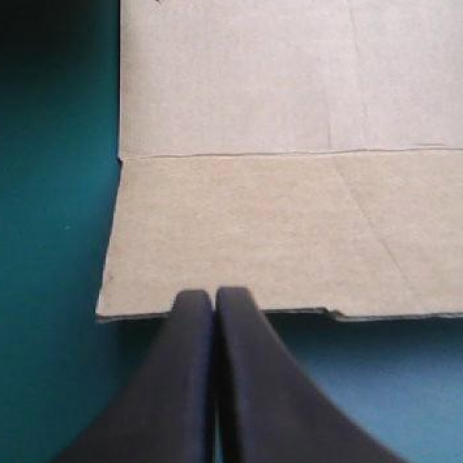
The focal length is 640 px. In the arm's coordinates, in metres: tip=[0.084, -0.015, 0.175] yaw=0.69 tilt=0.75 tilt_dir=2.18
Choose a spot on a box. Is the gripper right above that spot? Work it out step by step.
Box: at (343, 55)
Going straight down, the gripper lands at: (195, 375)
Offset right in the picture ≈ 0.061 m
Offset up in the picture ≈ 0.117 m
Picture right, in the arm's axes = (cos(yaw), sin(yaw)) = (cos(0.69), sin(0.69)) = (0.771, 0.637)
Picture up, in the arm's axes = (-sin(yaw), cos(yaw)) = (-0.637, 0.771)
Move = offset right * picture right + offset up * picture up = 0.061 * (0.771, 0.637) + 0.117 * (-0.637, 0.771) = (-0.027, 0.129) m
Goal = tip + move = (0.084, -0.015) + (-0.027, 0.129) = (0.057, 0.114) m
Distance to move = sqrt((-0.027)^2 + 0.129^2) = 0.132 m
Lined up (within 0.02 m)? 0.132 >= 0.02, so no
